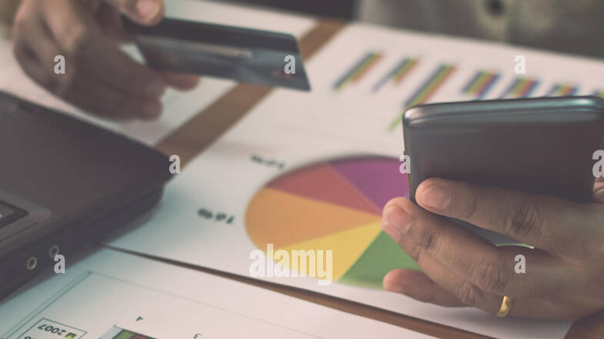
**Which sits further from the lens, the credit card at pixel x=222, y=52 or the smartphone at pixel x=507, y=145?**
The credit card.

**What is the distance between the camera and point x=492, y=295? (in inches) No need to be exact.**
Roughly 21 inches.

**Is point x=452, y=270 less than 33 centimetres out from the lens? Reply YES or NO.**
NO.

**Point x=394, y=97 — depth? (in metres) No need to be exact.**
Roughly 0.70 metres.

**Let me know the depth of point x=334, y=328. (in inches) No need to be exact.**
Roughly 21 inches.

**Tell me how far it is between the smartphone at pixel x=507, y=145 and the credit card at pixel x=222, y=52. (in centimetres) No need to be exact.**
Roughly 19 centimetres.

